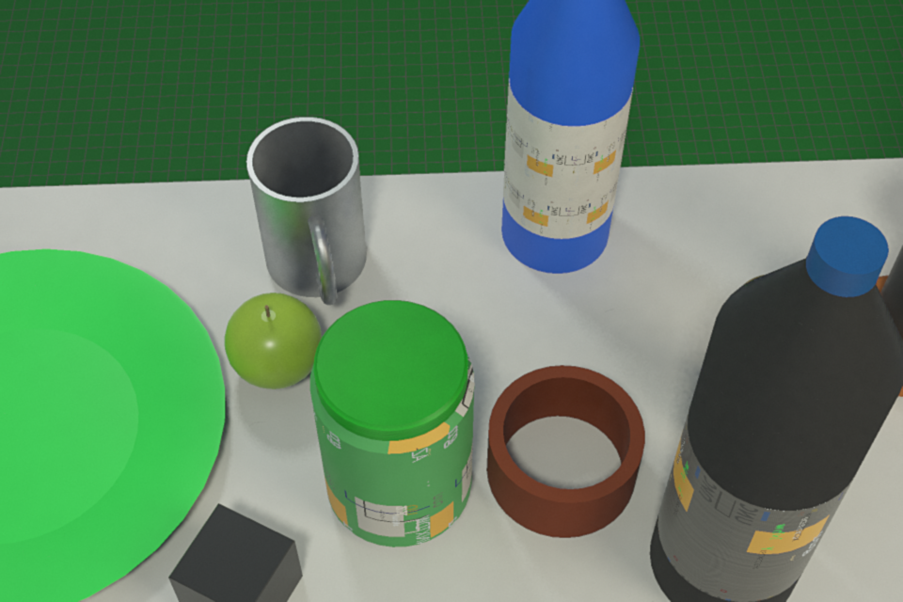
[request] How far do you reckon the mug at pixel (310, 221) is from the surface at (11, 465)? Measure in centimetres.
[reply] 24.1 cm
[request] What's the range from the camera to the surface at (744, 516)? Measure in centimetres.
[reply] 66.0 cm
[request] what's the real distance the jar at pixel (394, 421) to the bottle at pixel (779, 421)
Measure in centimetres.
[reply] 20.2 cm
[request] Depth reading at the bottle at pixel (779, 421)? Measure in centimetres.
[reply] 58.5 cm
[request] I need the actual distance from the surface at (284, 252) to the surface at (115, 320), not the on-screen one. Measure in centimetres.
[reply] 12.4 cm
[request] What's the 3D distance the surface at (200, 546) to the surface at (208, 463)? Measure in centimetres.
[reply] 7.9 cm
